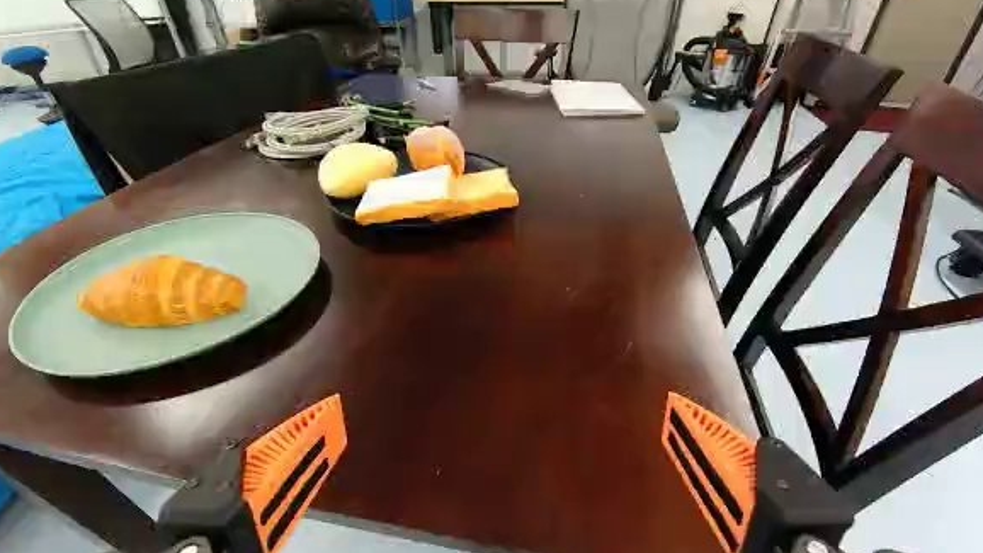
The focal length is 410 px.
Tell me the distance from the viewpoint to the dark plate @ (393, 230). No need to be exact.
about 18 in

From the camera's point of view, is the round pale green plate @ (286, 240) or the golden croissant @ (165, 290) farther away?
the round pale green plate

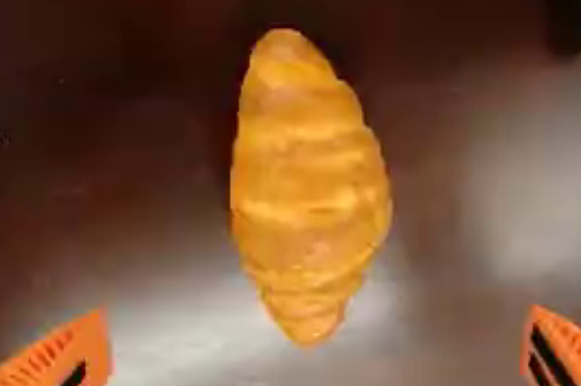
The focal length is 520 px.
Tell me the distance from the viewpoint to the croissant @ (310, 187). No need to be exact.
about 8 in

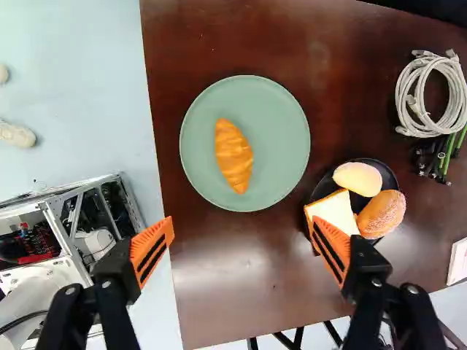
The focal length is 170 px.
Tell me the distance from the viewpoint to the browner bun @ (381, 213). No need to be exact.
about 15 in

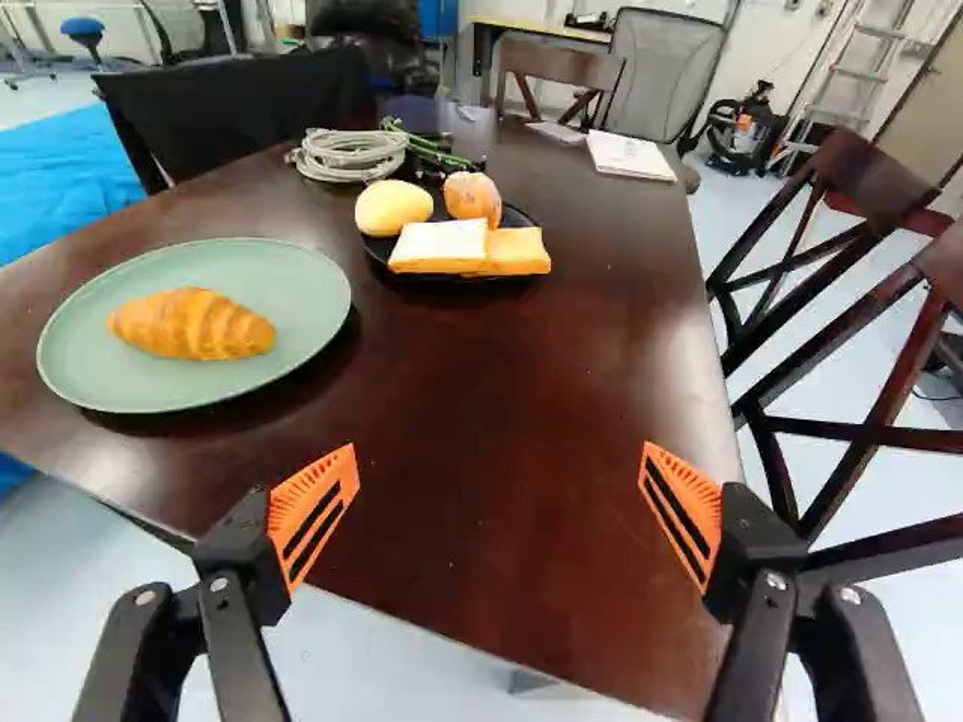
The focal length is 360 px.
Tell me the distance from the viewpoint to the dark wooden table @ (513, 453). No need to be exact.
about 11 in

